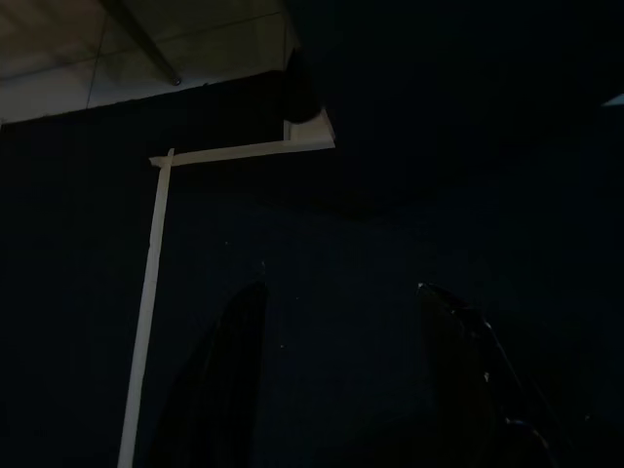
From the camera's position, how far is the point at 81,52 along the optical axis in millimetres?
920

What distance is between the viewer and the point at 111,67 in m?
0.87

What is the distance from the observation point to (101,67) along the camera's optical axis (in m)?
0.88

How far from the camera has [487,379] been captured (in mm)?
72

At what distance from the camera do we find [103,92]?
2.808 ft

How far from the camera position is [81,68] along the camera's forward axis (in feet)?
2.96

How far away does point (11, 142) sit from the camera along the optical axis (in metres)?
0.90

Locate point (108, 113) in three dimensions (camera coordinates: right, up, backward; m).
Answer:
(-0.437, 0.252, -0.835)

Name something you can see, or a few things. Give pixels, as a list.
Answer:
- dark mat [341,293]

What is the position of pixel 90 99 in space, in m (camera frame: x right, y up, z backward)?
(-0.493, 0.291, -0.864)

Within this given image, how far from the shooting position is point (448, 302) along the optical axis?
0.09 metres
